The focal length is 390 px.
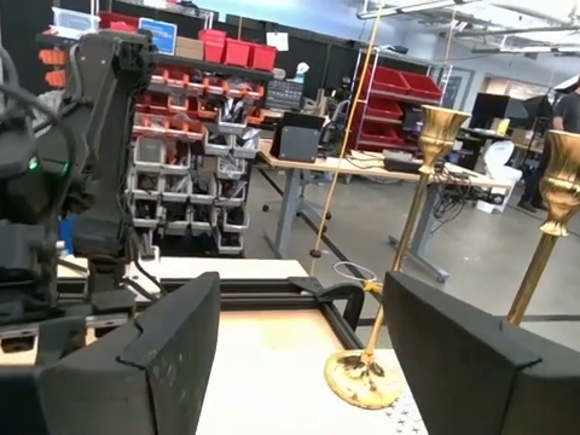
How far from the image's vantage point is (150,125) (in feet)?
6.60

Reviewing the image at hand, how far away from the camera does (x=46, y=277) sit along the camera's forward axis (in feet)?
0.93

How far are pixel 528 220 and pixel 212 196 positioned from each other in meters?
4.24

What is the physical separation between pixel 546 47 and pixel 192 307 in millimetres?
6392

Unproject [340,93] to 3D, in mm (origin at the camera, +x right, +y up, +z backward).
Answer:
(578, 1452, -4615)

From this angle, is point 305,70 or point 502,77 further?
point 502,77

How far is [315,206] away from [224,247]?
149.0 centimetres

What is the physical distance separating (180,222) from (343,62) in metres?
3.42

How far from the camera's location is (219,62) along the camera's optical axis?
201.9 cm

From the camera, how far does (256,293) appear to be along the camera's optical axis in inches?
27.13

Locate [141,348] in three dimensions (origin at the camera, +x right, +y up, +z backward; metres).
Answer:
(-0.024, -0.021, -0.061)

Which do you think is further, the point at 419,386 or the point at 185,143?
the point at 185,143

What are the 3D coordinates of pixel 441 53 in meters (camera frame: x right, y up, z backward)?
(1.986, 2.157, -5.260)

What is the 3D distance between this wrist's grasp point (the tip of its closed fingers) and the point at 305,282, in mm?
633

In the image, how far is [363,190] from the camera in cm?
480.1

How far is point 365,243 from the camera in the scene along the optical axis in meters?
3.23

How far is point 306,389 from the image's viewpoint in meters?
0.33

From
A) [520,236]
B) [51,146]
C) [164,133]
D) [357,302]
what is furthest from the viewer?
[520,236]

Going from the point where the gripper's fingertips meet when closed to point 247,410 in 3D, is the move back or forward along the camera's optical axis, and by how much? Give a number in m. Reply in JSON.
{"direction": "forward", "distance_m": 0.187}

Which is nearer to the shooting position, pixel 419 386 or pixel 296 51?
pixel 419 386

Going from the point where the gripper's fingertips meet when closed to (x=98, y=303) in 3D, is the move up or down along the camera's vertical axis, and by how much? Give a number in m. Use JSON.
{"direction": "down", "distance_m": 0.049}

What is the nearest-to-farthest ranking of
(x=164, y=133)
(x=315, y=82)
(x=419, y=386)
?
(x=419, y=386), (x=164, y=133), (x=315, y=82)

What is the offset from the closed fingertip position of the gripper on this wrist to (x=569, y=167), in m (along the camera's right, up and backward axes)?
(0.120, 0.041, -0.069)

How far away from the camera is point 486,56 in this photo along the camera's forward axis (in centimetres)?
526.0

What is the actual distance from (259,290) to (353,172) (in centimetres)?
171.2

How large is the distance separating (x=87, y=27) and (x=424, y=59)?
4291mm

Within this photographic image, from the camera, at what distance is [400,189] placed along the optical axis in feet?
16.79
